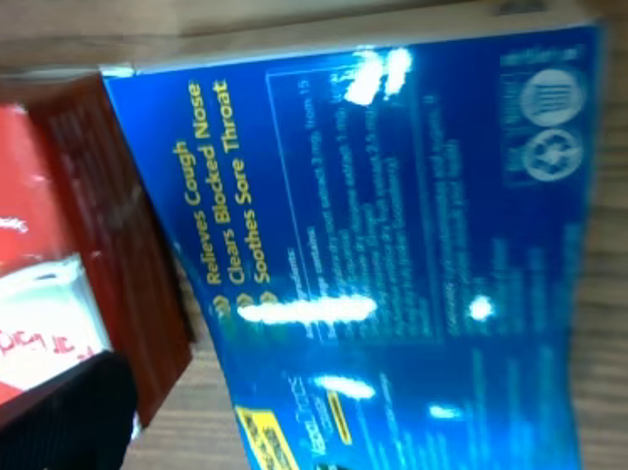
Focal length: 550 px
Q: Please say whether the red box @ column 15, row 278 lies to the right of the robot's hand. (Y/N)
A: N
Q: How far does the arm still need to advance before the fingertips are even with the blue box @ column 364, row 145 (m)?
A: The along-axis distance from the fingertips to the blue box @ column 364, row 145 works out to 0.013 m.
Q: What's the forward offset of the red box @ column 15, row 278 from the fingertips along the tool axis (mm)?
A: The gripper's remaining advance to be level with the red box @ column 15, row 278 is 25 mm.
